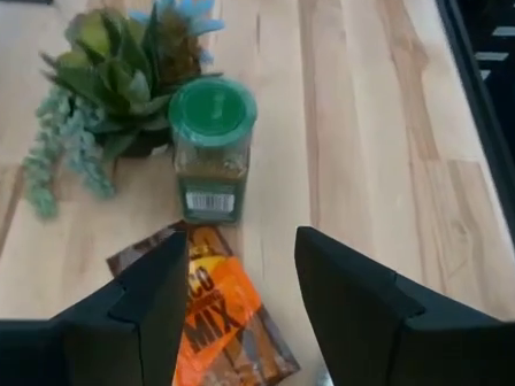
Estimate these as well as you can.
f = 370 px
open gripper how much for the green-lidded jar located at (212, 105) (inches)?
1.5 inches.
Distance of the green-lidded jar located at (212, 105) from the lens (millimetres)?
188 millimetres.
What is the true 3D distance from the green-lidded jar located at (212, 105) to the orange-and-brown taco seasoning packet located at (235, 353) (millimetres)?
137 millimetres.
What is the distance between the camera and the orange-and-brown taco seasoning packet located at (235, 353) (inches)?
8.2 inches.
